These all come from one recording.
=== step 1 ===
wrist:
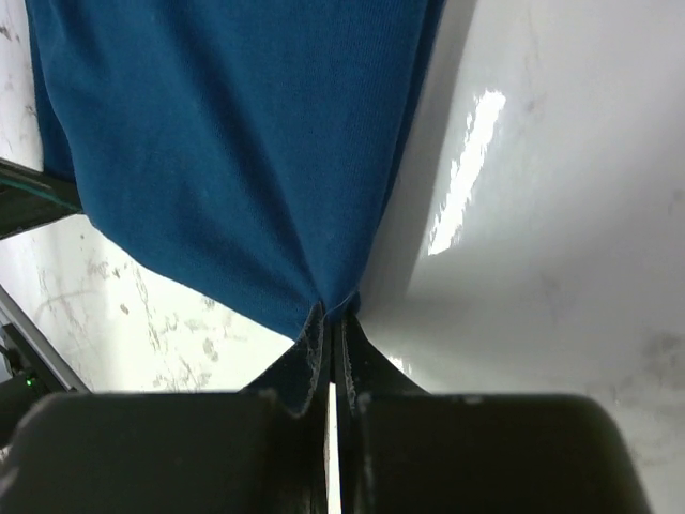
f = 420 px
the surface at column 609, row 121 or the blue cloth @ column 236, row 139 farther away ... The blue cloth @ column 236, row 139
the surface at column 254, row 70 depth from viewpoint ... 14.0 cm
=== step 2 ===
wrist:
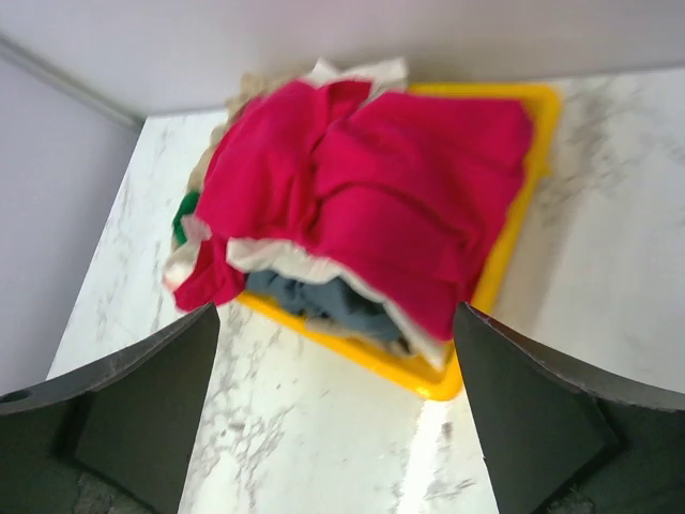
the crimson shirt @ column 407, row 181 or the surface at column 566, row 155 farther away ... The surface at column 566, row 155
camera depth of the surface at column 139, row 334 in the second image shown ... 60.6 cm
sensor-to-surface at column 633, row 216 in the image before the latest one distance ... 9.2 cm
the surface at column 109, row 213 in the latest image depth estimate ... 80.7 cm
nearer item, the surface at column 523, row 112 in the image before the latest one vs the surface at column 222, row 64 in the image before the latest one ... The surface at column 523, row 112 in the image before the latest one
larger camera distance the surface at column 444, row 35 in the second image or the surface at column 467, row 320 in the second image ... The surface at column 444, row 35 in the second image
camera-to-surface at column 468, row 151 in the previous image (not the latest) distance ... 11.1 cm
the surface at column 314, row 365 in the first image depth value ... 9.2 cm
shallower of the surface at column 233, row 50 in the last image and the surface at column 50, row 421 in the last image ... The surface at column 50, row 421 in the last image
